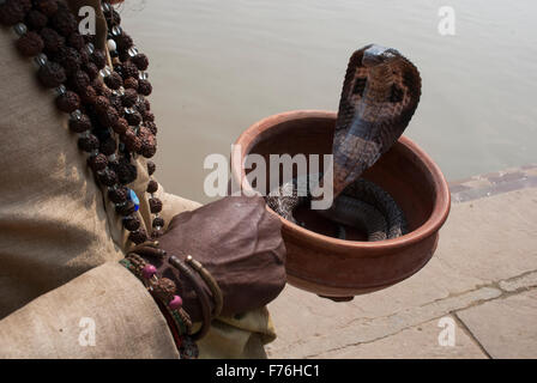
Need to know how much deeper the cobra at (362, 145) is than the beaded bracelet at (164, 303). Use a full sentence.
How much farther the cobra at (362, 145) is than the beaded bracelet at (164, 303) from the camera: 245 millimeters.

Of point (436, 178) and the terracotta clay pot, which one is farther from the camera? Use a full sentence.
Seen from the camera, of the terracotta clay pot and point (436, 178) the further one is point (436, 178).

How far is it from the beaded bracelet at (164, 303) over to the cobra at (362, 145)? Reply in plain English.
Straight-line distance, the beaded bracelet at (164, 303) to the cobra at (362, 145): 322 millimeters.

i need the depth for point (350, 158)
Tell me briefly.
Point (350, 158) is at a depth of 756 millimeters.

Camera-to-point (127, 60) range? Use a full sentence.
The estimated depth of point (127, 60) from the camera is 580 millimeters.

